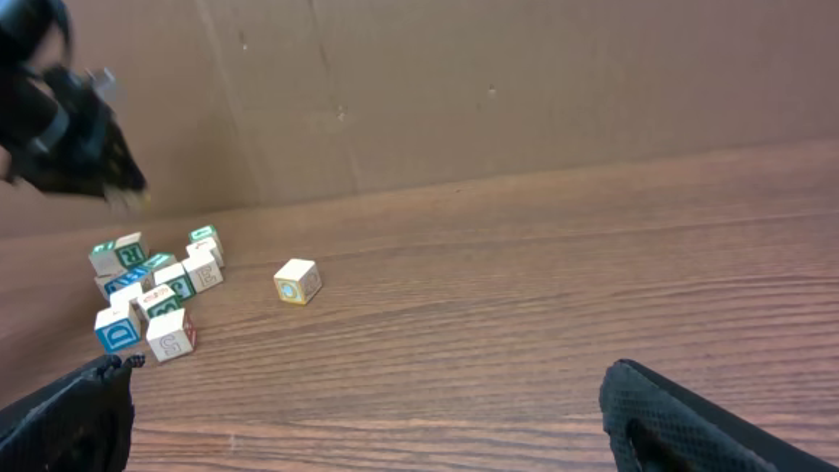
**If the arm picks up objects in order from the right of the image to the left, which does it grab first, the blue-lettered cube at <116, 327> or the pale wooden cube at <297, 278>?**
The pale wooden cube

**To guard the blue-lettered cube at <116, 327> against a sideways collision with the pale wooden cube at <297, 278>, on which side of the blue-lettered cube at <116, 327> should a bumper go, right or left?**
Right

